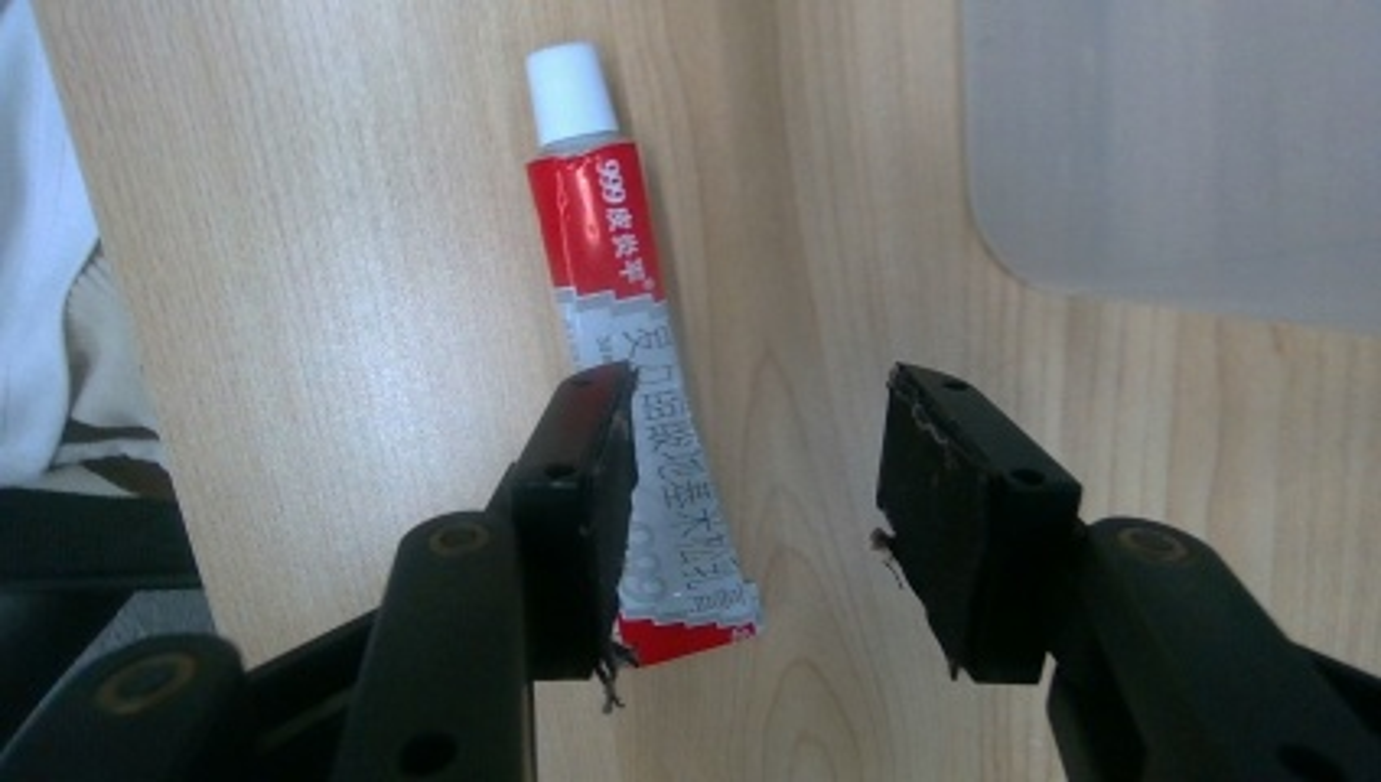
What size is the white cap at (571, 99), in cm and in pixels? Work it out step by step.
Real size ≈ 1.5 cm
Opposite edges: (561, 48), (578, 134)
Size in pixels = √((578 − 561)² + (134 − 48)²) = 88 px
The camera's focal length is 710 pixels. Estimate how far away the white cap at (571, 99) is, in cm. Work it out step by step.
Distance = focal length × real size / size in pixels = 710 × 1.5 / 88 = 12.1 cm
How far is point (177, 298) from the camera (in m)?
0.139
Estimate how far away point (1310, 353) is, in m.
0.175
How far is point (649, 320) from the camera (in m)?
0.134
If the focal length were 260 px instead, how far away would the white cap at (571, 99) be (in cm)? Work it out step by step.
Distance = focal length × real size / size in pixels = 260 × 1.5 / 88 = 4.4 cm
